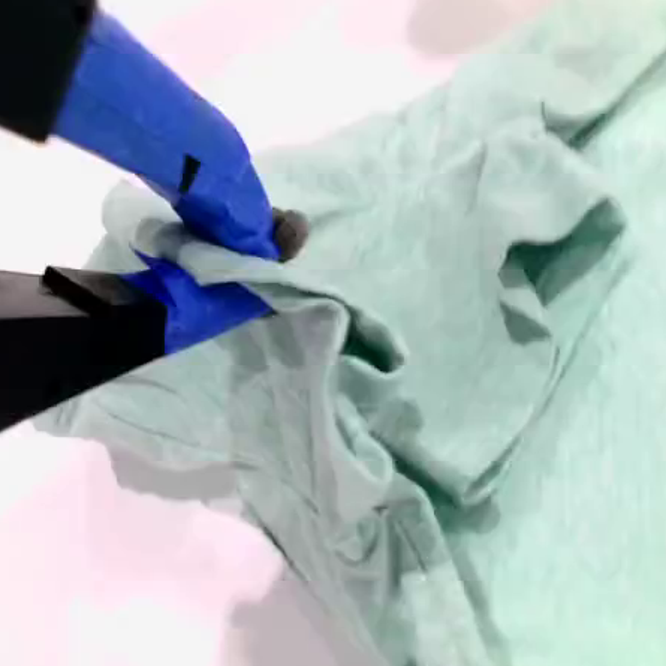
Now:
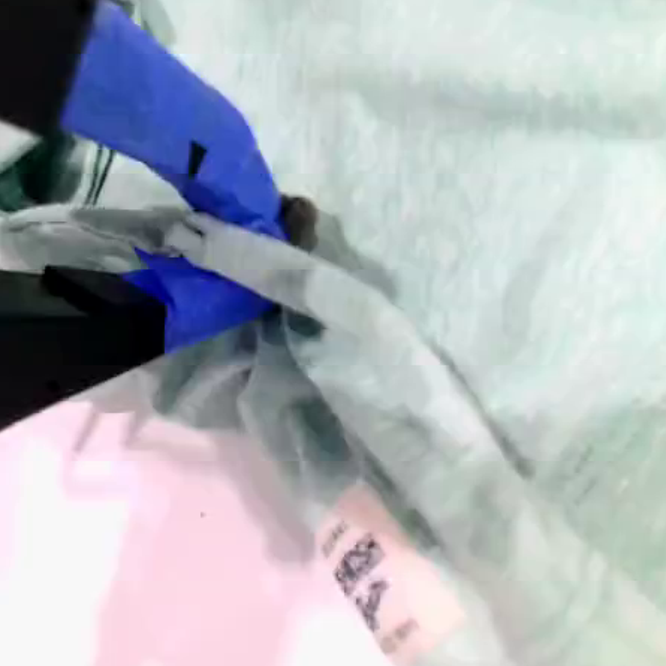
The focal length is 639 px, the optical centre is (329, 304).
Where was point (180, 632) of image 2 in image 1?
out of view
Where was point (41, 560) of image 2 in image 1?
out of view
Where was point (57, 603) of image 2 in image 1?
out of view
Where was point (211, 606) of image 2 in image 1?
out of view
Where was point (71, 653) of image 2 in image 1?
out of view
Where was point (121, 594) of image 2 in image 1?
out of view
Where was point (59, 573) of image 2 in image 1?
out of view
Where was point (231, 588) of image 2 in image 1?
out of view
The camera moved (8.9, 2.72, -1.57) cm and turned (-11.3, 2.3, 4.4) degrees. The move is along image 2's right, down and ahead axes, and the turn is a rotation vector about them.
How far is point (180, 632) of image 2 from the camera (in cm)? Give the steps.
Same point in image 1: out of view, so can't triangulate
Estimated depth ~ 13.4 cm
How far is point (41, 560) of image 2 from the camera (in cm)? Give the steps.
Same point in image 1: out of view, so can't triangulate
Estimated depth ~ 15.8 cm
